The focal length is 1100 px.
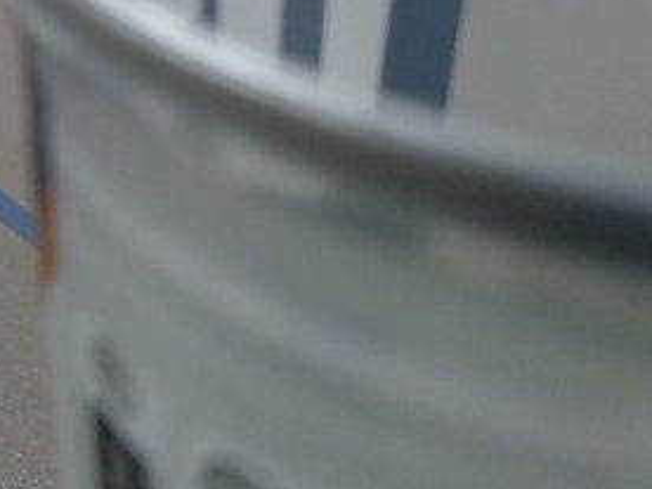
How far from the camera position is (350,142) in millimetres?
76

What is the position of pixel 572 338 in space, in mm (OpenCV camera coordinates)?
(17, 7, 78)

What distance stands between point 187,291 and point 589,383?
30 mm

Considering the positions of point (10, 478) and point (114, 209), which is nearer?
point (114, 209)

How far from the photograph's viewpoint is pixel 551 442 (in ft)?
0.262

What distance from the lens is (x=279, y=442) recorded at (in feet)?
0.280

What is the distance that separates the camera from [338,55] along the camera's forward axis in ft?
0.518

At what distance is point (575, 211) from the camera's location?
7.5 cm

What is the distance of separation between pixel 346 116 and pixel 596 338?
0.92 inches

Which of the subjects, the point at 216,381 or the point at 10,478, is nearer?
the point at 216,381

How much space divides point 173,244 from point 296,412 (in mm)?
16

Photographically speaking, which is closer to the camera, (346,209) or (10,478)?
(346,209)

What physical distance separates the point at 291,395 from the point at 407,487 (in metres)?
0.011

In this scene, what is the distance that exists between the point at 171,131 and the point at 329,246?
0.047 ft

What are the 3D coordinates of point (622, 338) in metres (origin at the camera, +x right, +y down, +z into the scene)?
(0.021, 0.006, 0.077)

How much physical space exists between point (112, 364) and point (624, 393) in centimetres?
4.2

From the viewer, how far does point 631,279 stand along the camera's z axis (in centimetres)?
7.7

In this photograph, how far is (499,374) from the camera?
7.9 cm

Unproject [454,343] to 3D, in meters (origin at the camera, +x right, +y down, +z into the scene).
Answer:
(0.009, 0.007, 0.079)

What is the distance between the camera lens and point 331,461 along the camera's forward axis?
0.277 feet

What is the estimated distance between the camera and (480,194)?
76mm
